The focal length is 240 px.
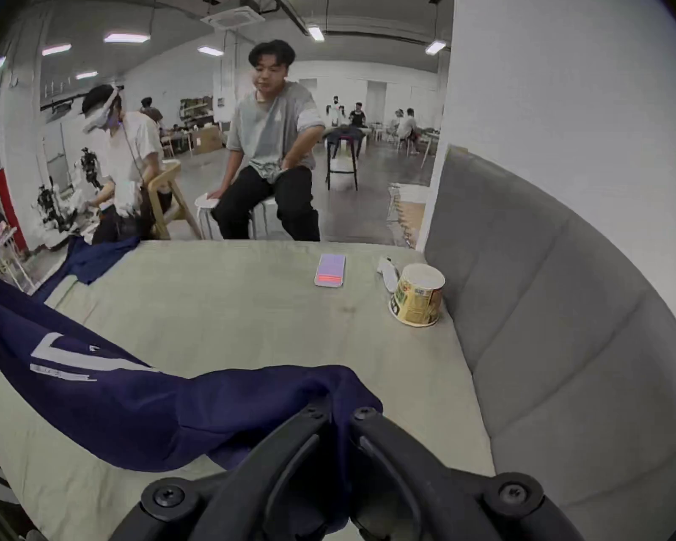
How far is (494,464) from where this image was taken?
10.75 inches

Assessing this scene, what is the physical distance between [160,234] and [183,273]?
0.611 metres

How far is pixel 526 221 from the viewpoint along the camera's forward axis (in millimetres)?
306

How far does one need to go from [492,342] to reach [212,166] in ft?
18.626

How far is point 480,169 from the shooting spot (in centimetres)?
44.9

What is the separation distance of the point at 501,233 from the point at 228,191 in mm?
1192

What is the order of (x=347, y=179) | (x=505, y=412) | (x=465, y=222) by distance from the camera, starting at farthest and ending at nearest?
(x=347, y=179)
(x=465, y=222)
(x=505, y=412)

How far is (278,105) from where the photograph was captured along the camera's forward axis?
978 millimetres

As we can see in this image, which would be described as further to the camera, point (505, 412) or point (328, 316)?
point (328, 316)

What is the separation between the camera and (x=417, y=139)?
538.7 centimetres

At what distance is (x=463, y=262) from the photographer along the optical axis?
0.525m

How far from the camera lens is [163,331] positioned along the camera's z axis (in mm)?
488

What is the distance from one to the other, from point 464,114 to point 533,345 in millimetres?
817

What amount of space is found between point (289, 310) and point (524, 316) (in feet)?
1.625

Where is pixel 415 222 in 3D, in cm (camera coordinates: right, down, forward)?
(71.9, -46.2, 216.3)

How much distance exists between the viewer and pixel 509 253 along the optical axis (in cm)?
35.0

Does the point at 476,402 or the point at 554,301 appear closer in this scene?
the point at 554,301

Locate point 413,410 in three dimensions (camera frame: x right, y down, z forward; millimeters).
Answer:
(141, 256, 380)

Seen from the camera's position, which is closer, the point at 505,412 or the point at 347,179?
the point at 505,412

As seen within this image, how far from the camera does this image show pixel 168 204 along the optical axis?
112.2 centimetres

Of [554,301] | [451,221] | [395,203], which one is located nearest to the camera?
[554,301]

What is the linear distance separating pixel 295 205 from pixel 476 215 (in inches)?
32.10

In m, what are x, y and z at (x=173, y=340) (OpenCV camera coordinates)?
(-0.392, 0.158, 0.469)
